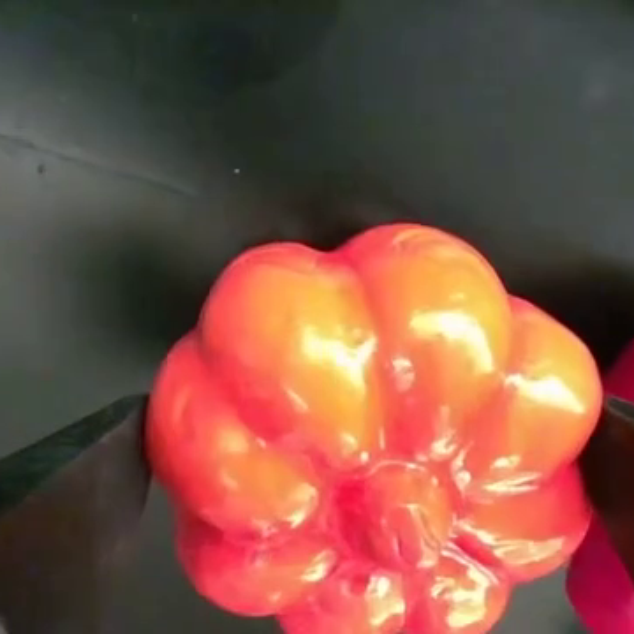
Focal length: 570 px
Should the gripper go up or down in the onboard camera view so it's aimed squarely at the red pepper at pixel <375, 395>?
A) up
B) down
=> A
